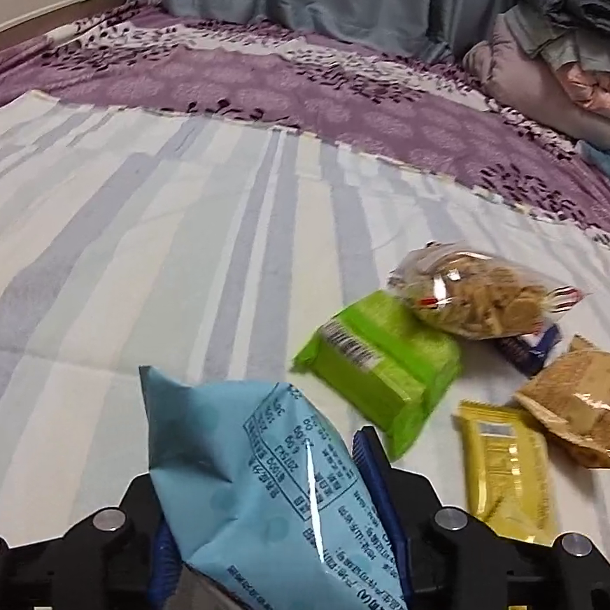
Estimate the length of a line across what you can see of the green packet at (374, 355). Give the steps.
Physical span ~ 6.6 cm
Edge pixels: (334, 318), (434, 409)
Span in the image = sqrt((434 - 334)**2 + (409 - 318)**2) = 135 px
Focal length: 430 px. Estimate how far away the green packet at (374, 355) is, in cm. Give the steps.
Depth = focal length * physical span / span in the image = 430 * 6.6 / 135 = 21.0 cm
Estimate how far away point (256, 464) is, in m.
0.081
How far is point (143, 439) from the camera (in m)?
0.172
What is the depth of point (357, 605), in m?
0.065
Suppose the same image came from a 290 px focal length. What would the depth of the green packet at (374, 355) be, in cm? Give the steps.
Depth = focal length * physical span / span in the image = 290 * 6.6 / 135 = 14.2 cm
